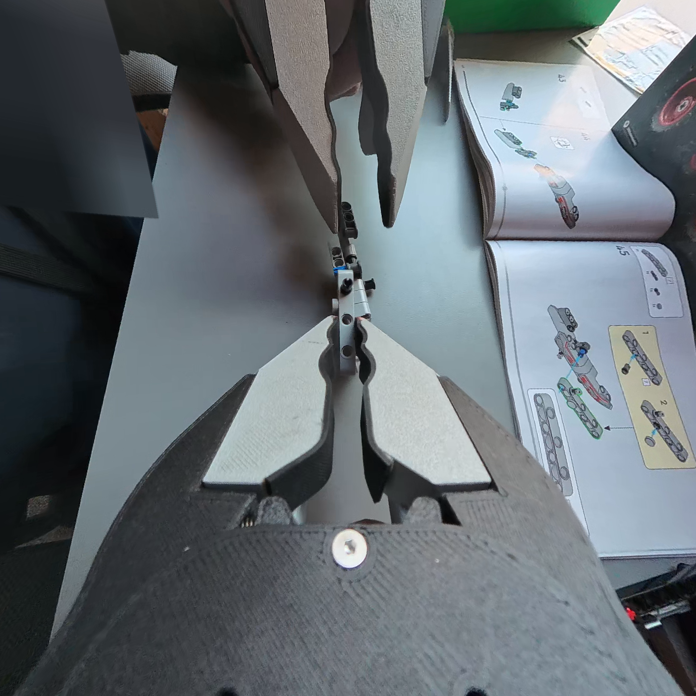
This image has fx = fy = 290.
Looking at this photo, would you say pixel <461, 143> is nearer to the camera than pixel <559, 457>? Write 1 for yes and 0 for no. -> 0
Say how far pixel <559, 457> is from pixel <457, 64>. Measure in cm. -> 32.4 cm.
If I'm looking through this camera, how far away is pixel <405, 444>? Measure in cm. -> 7.3 cm.
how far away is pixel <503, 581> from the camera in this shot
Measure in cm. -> 4.6 cm.
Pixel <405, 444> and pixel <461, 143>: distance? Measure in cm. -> 26.3 cm.
